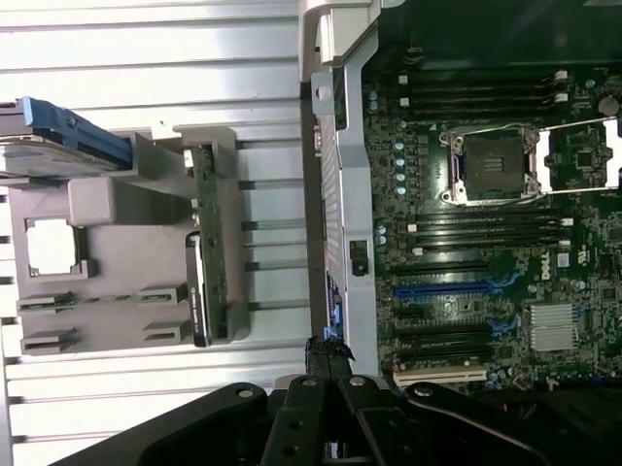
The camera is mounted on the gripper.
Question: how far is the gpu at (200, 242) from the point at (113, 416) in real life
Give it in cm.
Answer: 22.4

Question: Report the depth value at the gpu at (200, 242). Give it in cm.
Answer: 29.6

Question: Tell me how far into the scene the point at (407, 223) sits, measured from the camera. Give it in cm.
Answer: 34.8

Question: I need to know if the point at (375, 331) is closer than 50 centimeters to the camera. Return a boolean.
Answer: true

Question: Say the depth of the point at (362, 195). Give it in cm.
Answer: 21.0

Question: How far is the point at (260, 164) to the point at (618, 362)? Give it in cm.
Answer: 40.5

